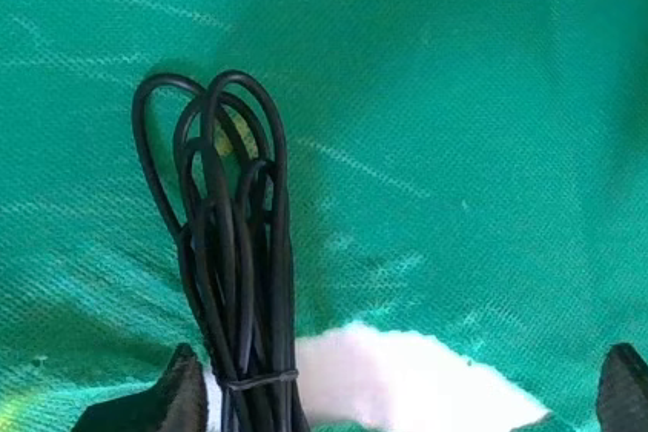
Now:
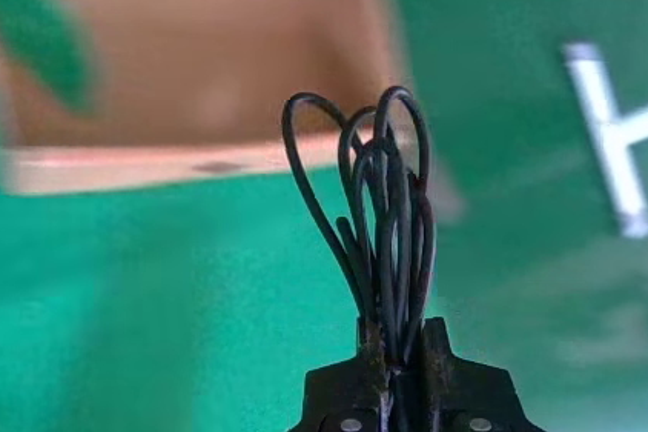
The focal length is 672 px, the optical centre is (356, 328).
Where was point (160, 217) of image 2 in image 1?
out of view
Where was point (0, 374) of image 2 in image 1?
out of view
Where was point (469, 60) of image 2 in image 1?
out of view
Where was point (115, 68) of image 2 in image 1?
out of view
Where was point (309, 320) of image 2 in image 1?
out of view
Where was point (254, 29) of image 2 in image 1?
out of view
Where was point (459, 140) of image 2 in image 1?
out of view
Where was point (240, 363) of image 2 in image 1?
out of view
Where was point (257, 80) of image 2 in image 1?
out of view
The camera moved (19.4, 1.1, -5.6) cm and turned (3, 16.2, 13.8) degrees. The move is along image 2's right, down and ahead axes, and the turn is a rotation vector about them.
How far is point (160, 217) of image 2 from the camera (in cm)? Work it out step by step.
In image 1: out of view, so can't triangulate
Depth ≈ 31.0 cm
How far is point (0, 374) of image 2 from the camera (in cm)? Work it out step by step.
In image 1: out of view, so can't triangulate
Depth ≈ 27.1 cm
